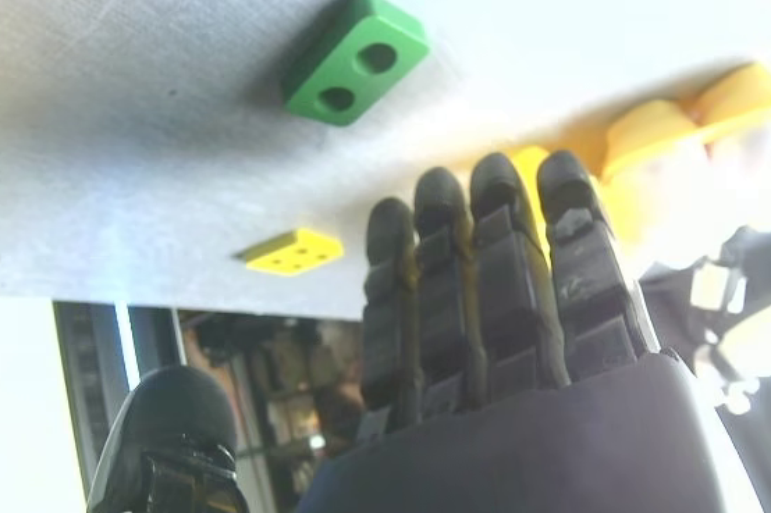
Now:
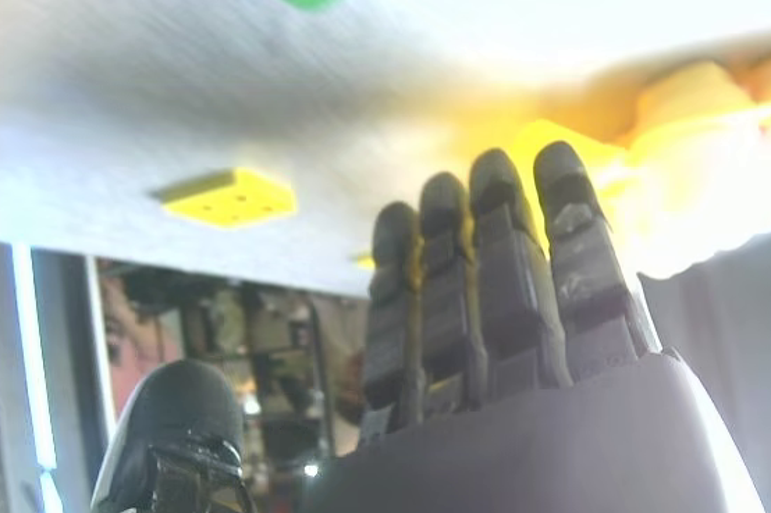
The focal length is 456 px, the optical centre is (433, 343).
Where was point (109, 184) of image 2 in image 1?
[205, 252]
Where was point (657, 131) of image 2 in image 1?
[621, 160]
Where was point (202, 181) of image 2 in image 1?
[272, 242]
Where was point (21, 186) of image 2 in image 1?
[143, 261]
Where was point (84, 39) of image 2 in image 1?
[197, 162]
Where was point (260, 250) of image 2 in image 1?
[317, 290]
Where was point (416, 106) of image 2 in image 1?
[427, 167]
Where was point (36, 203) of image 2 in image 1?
[152, 272]
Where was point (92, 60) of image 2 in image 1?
[201, 173]
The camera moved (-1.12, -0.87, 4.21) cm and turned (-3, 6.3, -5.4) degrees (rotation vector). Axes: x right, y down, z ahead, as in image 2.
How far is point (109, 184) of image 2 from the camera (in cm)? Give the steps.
Same point in image 1: (205, 252)
Lens distortion: small
Corrected for the turn = (205, 252) rotated by (3, -6.3, 5.4) degrees = (147, 195)
Disparity in x = 147 - 109 = 38 px
Pixels from centre = 147 - 433 = -286 px
Depth = (focal length × move right - pixels from centre × move ahead) / disparity = (456 × (-1.12) - (-286) × 4.21) / 38 = (-510.72 - (-1204.06)) / 38 = 693.34 / 38 = 18.2 cm
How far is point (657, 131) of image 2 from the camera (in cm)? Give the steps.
Same point in image 1: (621, 160)
Lens distortion: small
Corrected for the turn = (621, 160) rotated by (3, -6.3, 5.4) degrees = (585, 156)
Disparity in x = 585 - 657 = -72 px
Pixels from centre = 585 - 433 = 152 px
Depth = (focal length × move right - pixels from centre × move ahead) / disparity = (456 × (-1.12) - 152 × 4.21) / (-72) = (-510.72 - 639.92) / (-72) = -1150.64 / (-72) = 16.0 cm
